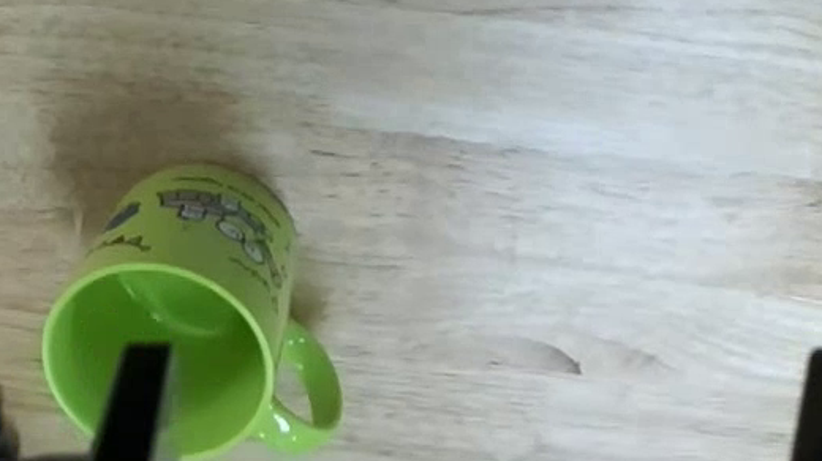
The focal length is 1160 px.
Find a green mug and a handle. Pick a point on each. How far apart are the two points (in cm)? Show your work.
Green mug: pixel (162, 300), depth ≈ 51.1 cm
Handle: pixel (294, 434), depth ≈ 45.1 cm
Difference across the image ≈ 7.6 cm
Depth difference = 51.1 − 45.1 = 6.0 cm
Total distance = √(difference across the image² + depth difference²) = √(7.6² + 6.0²) = 9.7 cm
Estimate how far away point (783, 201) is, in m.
0.46
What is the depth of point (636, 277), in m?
0.48
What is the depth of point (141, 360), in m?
0.15
